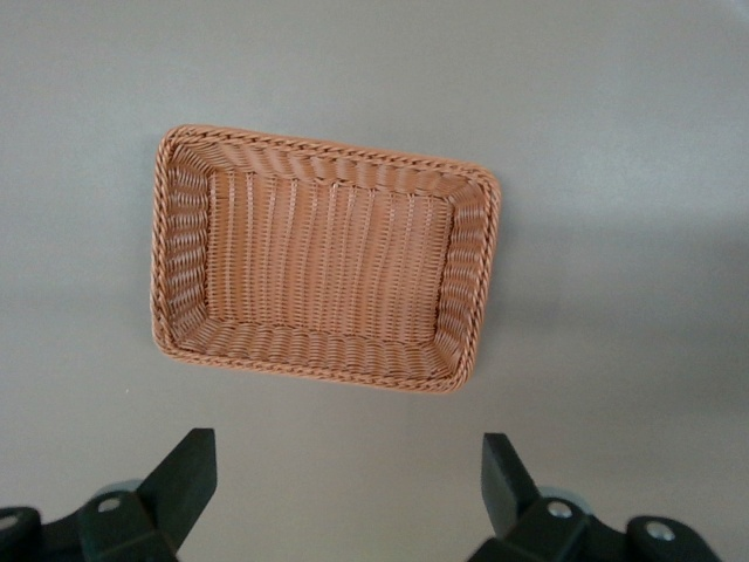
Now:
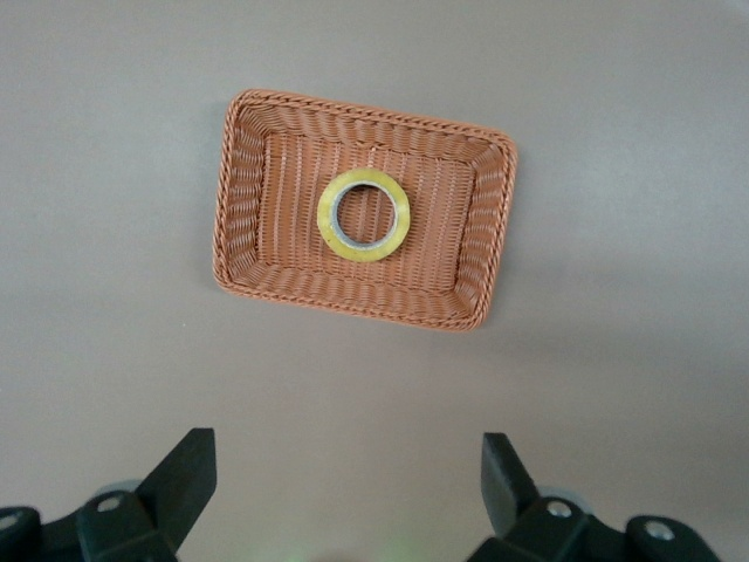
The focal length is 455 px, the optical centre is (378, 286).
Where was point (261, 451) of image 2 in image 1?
[224, 526]
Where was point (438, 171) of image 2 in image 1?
[410, 208]
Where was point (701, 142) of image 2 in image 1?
[700, 166]
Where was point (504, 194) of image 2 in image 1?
[487, 238]
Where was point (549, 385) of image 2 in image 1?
[542, 437]
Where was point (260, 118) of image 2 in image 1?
[200, 156]
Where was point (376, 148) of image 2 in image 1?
[338, 184]
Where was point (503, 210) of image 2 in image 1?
[486, 255]
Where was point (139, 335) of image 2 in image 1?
[74, 406]
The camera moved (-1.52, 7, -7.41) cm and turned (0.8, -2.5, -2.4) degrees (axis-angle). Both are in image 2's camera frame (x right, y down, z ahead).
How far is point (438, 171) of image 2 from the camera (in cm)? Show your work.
Match in image 1: (410, 208)
Lens distortion: small
With the camera's turn undone = (410, 208) rotated by (-0.8, 2.5, 2.4) degrees = (433, 216)
Disparity in y = 216 − 171 = 45 px
Pixels from centre = 216 − 286 = -70 px
Depth = (focal length × move down − pixels from centre × move ahead) ÷ disparity = (455 × 7 − (-70) × (-7.41)) ÷ 45 = (3185 − 518.7) ÷ 45 = 2666.3 ÷ 45 = 59.3 cm
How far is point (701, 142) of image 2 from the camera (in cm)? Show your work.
Match in image 1: (700, 166)
Lens distortion: small
With the camera's turn undone = (700, 166) rotated by (-0.8, 2.5, 2.4) degrees = (734, 183)
Disparity in y = 183 − 142 = 41 px
Pixels from centre = 183 − 286 = -103 px
Depth = (focal length × move down − pixels from centre × move ahead) ÷ disparity = (455 × 7 − (-103) × (-7.41)) ÷ 41 = (3185 − 763.23) ÷ 41 = 2421.77 ÷ 41 = 59.1 cm
